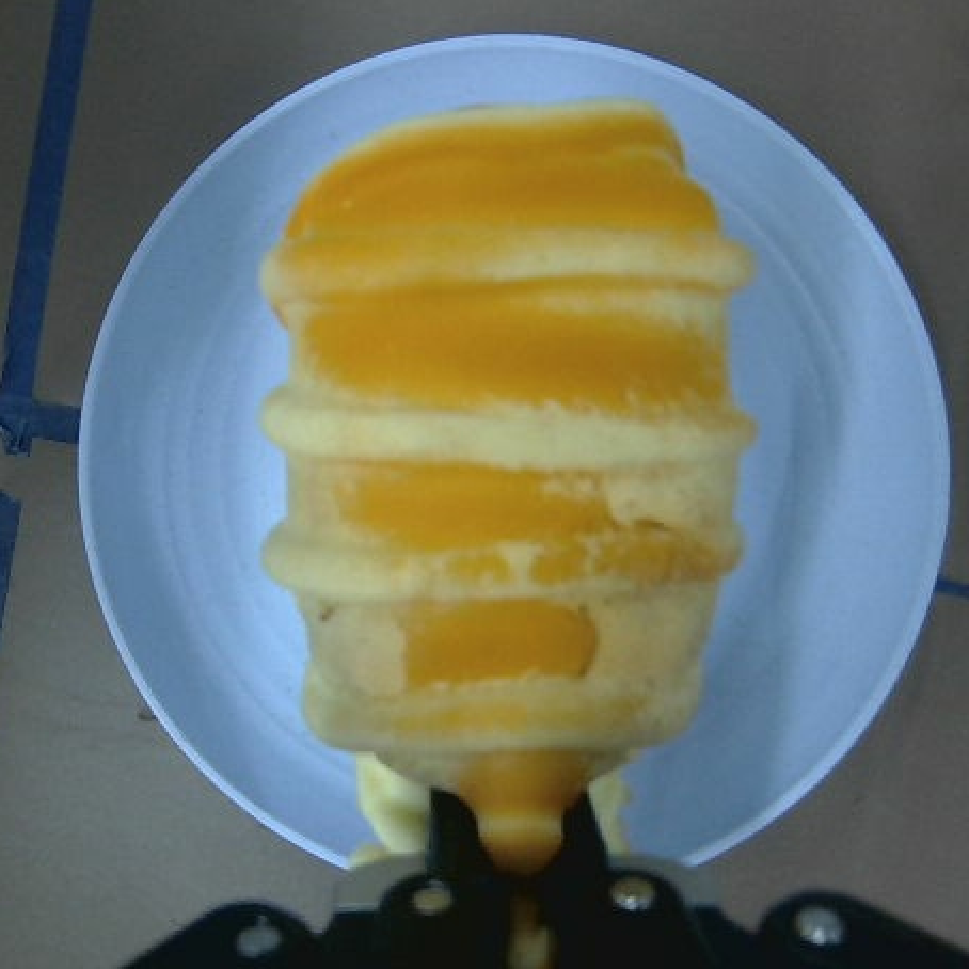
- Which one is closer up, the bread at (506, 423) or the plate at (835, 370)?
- The bread, it seems.
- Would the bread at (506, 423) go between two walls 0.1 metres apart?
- yes
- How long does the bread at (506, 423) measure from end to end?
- It's about 10.5 centimetres long.
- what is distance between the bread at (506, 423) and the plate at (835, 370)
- Approximately 13.4 centimetres.
